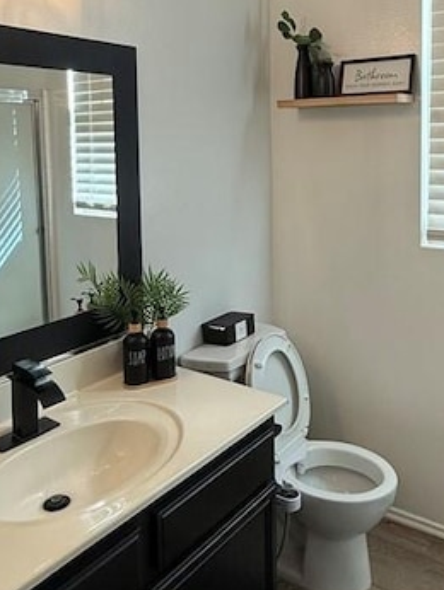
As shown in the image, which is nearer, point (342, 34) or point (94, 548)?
point (94, 548)

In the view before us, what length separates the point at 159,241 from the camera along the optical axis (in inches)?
79.1

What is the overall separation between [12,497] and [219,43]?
1562 millimetres

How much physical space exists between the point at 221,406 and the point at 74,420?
1.25 feet

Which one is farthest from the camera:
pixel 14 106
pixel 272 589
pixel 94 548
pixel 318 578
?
pixel 318 578

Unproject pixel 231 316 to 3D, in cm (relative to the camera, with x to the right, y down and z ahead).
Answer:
(4, 5, 227)

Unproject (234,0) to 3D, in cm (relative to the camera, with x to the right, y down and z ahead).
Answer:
(5, -113, 212)

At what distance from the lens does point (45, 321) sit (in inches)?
68.3

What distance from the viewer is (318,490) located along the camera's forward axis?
2124 mm

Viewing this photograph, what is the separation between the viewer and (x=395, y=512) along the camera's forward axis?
2510 mm

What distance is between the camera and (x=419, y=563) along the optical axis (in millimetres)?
2334

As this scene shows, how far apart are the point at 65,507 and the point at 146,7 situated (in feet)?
4.63

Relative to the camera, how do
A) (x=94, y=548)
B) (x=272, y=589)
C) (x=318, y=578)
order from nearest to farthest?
(x=94, y=548)
(x=272, y=589)
(x=318, y=578)

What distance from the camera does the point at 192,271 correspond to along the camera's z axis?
2148 millimetres

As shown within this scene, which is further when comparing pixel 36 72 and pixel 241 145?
pixel 241 145

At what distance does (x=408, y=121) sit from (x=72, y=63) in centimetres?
119

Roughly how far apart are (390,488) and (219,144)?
131 cm

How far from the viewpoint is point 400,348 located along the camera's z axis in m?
2.32

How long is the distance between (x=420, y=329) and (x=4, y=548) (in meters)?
1.56

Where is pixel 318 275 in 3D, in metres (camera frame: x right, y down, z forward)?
(0.40, -0.10, 2.46)

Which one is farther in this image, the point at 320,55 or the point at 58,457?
the point at 320,55

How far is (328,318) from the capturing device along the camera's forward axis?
2.48 meters

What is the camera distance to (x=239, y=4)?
84.5 inches
